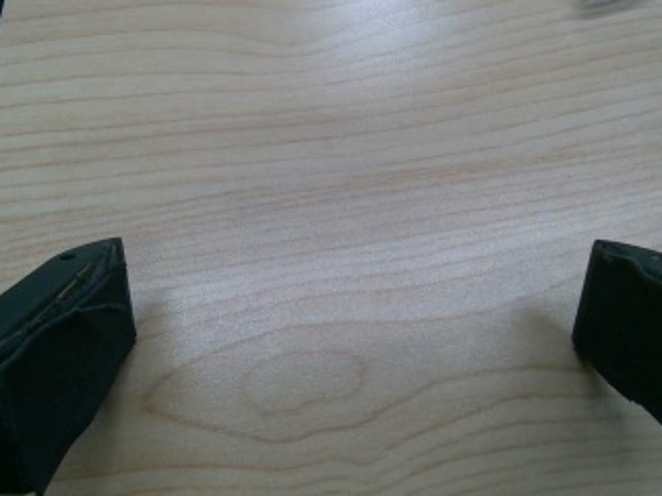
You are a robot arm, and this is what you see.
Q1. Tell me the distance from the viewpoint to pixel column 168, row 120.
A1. Close to 118 millimetres.

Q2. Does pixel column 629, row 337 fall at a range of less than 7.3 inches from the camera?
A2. Yes.

